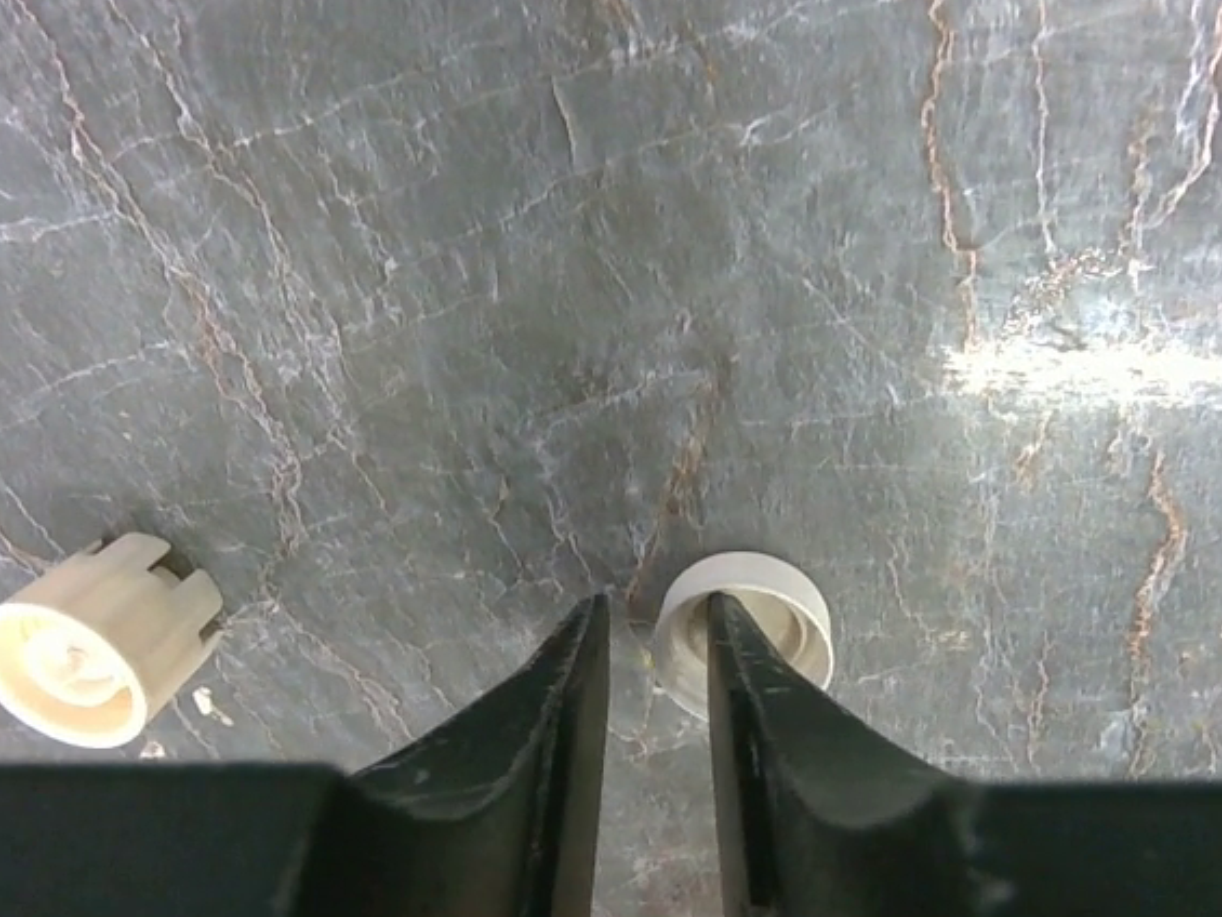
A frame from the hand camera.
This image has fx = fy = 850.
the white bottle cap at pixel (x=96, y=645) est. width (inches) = 1.5
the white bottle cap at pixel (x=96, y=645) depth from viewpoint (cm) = 14.3
